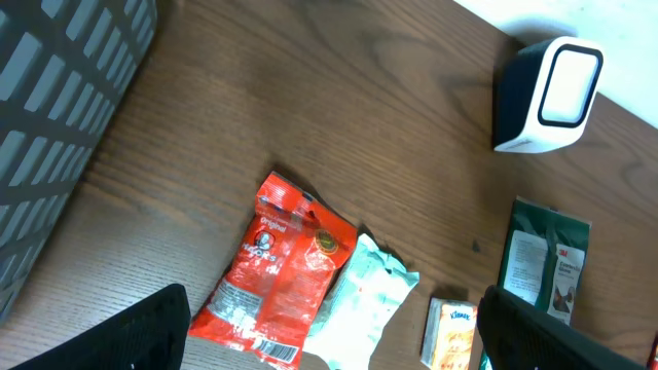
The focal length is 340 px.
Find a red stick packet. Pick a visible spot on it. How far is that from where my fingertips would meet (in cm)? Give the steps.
Where the fingertips would meet: at (327, 303), depth ≈ 9.5 cm
Red stick packet: at (298, 245), depth ≈ 30.8 cm
Ahead = object depth − fingertip depth = 30.8 − 9.5 = 21.3 cm
Right of the fingertips ≈ -2.9 cm
Down from the fingertips ≈ 2.1 cm
Straight-line distance = √(ahead² + right² + down²) = √(21.3² + (-2.9)² + 2.1²) = 21.6 cm
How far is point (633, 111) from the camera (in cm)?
50.2
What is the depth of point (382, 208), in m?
0.374
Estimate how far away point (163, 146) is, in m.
0.307
